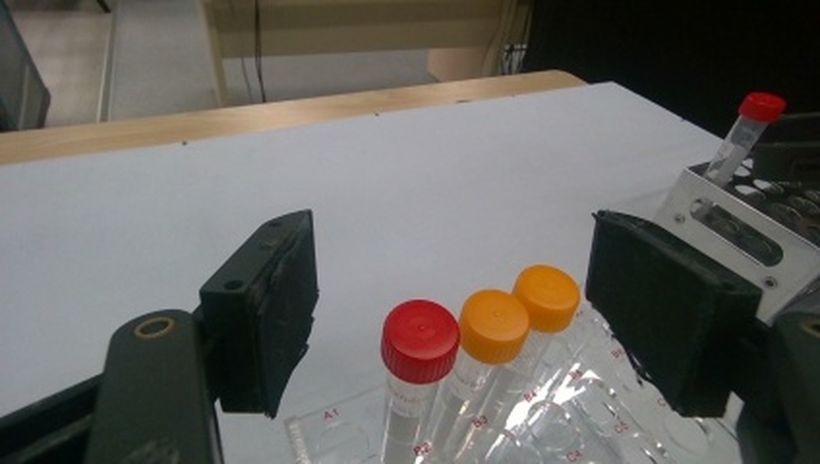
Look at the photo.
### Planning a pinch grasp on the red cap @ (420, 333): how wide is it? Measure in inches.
0.8 inches

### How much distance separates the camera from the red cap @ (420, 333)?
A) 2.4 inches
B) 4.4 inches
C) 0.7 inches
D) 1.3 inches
B

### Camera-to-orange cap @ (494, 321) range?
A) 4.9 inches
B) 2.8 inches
A

